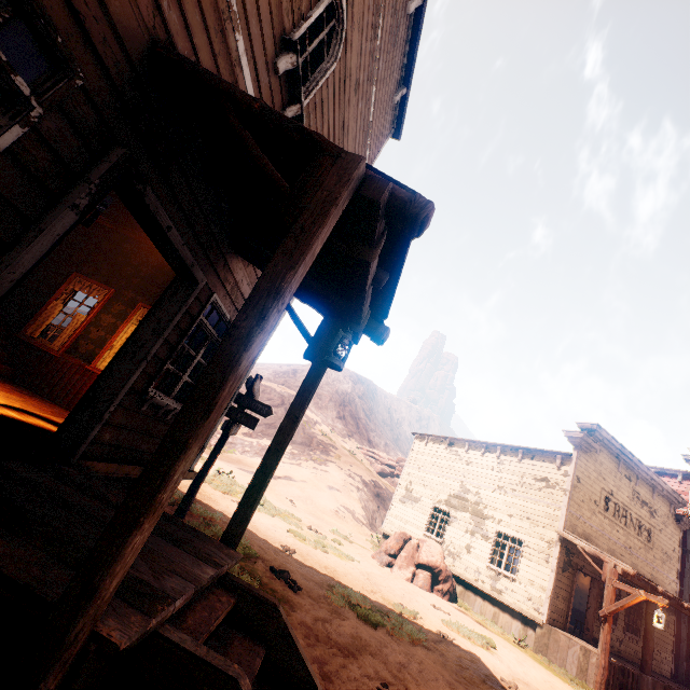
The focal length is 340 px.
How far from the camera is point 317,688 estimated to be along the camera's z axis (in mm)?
2494

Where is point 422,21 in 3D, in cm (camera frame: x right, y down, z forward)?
(167, -702, 748)

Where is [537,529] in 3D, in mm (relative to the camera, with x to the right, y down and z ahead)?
(7796, 7491, 13977)

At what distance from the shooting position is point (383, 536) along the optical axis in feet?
67.5

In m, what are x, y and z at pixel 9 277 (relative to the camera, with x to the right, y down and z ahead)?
(-2.10, -0.42, 2.16)

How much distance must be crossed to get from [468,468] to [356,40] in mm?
18237

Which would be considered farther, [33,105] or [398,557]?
[398,557]

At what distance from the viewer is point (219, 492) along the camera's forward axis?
40.7ft

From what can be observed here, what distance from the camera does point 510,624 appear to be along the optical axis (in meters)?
13.0

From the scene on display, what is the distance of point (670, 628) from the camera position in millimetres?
16125

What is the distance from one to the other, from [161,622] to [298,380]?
6080 centimetres

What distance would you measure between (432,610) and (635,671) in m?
7.18

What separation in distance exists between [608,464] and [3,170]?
20.3m

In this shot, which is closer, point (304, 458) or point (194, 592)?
point (194, 592)

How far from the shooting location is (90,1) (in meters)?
2.08

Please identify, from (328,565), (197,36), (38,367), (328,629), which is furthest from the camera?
(328,565)

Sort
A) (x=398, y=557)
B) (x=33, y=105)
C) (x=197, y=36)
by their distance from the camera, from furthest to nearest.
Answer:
(x=398, y=557)
(x=197, y=36)
(x=33, y=105)

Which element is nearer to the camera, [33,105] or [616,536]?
[33,105]

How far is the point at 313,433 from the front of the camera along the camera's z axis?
140 ft

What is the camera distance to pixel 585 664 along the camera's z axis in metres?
10.8

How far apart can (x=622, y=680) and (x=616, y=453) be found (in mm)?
8229

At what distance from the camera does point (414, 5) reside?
7059mm

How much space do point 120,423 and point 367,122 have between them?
24.5 ft
